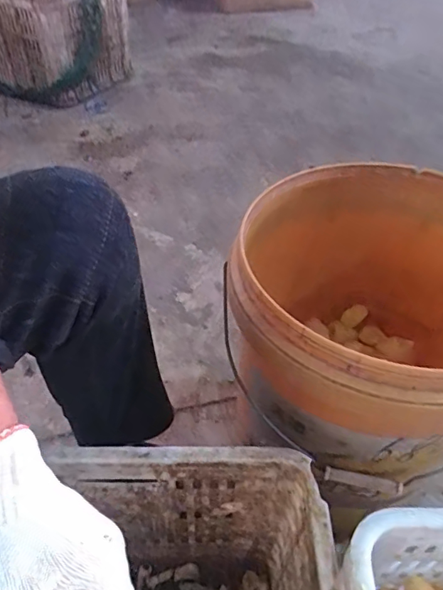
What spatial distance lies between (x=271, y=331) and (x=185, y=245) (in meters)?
0.662

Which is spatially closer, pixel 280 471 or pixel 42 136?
pixel 280 471

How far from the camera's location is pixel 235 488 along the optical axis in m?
0.460

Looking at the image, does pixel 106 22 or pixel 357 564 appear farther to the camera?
pixel 106 22

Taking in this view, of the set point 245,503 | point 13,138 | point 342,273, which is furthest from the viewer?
point 13,138

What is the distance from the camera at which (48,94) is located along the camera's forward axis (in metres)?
1.499

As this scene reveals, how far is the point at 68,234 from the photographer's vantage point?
0.347m

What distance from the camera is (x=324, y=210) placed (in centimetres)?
64.8

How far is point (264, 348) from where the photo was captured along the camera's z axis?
0.439 metres

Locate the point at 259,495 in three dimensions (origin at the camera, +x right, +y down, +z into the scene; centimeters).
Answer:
(3.7, 19.4, 46.8)

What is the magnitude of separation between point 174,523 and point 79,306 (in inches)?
10.81

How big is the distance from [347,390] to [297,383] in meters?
0.051

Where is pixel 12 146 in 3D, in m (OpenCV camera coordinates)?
(-0.591, -0.418, 1.426)

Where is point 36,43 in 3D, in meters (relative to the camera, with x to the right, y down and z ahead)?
(-0.505, -0.684, 1.395)

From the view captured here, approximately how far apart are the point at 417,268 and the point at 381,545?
0.360 m

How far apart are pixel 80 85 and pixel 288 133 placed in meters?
0.623

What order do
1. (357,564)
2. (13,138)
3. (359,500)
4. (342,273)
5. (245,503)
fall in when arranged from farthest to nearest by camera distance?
(13,138) > (342,273) > (359,500) > (245,503) > (357,564)

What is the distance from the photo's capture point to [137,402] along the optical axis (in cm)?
50.7

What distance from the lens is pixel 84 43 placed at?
4.721ft

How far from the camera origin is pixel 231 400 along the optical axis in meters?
0.781

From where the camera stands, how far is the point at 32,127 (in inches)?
58.95

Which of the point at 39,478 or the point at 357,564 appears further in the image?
the point at 357,564

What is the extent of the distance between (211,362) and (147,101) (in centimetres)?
106.9
